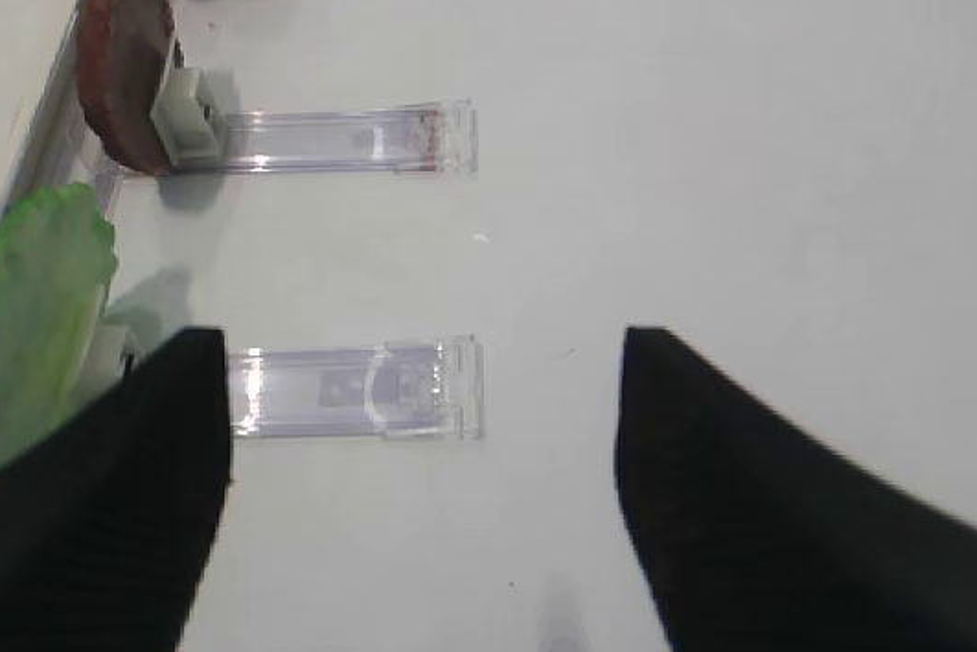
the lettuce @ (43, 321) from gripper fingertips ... 17.2 cm.
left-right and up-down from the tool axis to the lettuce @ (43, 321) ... Left by 10.7 cm, down by 5.8 cm.
